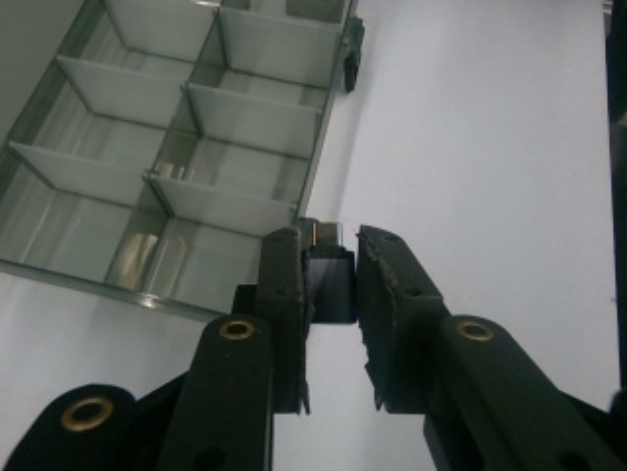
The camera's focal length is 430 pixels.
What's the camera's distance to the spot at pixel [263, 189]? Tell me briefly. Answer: Estimated at 221 millimeters.
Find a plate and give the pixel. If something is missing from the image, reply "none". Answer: none
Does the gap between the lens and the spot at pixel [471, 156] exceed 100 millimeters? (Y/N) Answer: Y
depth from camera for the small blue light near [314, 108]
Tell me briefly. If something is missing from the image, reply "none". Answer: none
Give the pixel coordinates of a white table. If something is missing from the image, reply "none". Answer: [486, 148]
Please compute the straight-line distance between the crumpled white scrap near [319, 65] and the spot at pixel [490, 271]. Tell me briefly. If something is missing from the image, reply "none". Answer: none
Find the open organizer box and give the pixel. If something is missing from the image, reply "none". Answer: [173, 165]
